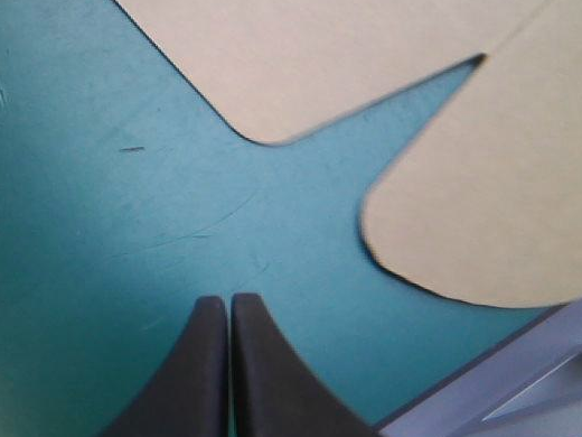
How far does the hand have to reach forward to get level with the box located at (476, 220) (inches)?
Along the tool axis, the box located at (476, 220) sits beyond the tool tip by 3.6 in.

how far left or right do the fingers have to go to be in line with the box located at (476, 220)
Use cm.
Compared with the fingertips, the box located at (476, 220) sits off to the side by 9.5 cm right.

